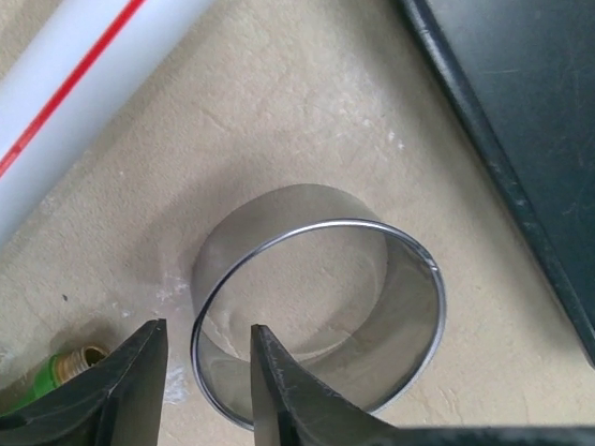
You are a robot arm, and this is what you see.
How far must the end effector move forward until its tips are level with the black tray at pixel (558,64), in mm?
The black tray at pixel (558,64) is 64 millimeters ahead.

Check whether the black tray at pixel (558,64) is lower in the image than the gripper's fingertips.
No.

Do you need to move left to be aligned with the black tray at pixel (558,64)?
no

